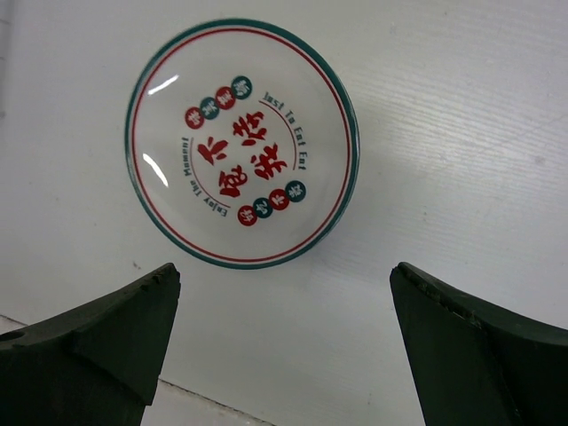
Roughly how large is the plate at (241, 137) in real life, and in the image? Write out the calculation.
Actual size ≈ 17.5 cm
Edge pixels: (242, 19), (242, 268)
Size in pixels = 268 − 19 = 249 px
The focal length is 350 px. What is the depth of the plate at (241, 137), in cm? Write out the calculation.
Distance = focal length × actual size / size in pixels = 350 × 17.5 / 249 = 24.6 cm
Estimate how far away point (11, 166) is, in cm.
32.7
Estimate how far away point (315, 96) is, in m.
0.231
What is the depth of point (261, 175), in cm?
25.9
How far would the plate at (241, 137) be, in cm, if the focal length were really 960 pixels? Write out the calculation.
Distance = focal length × actual size / size in pixels = 960 × 17.5 / 249 = 67.5 cm
